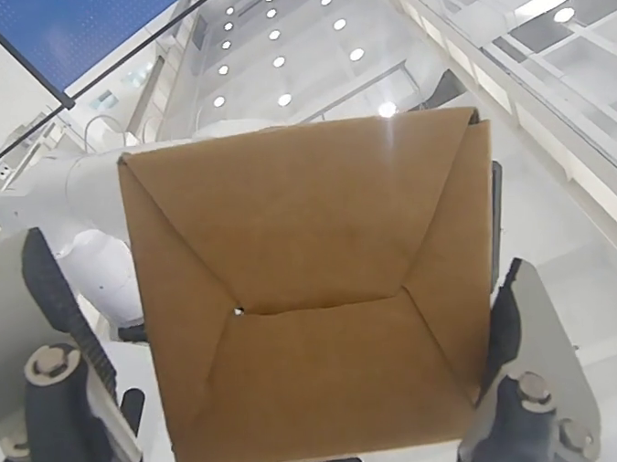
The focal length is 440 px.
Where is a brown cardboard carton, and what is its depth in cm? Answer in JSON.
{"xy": [314, 268], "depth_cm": 10.3}
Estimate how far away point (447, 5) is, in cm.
715.7
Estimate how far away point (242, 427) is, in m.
0.112
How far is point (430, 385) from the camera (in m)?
0.110
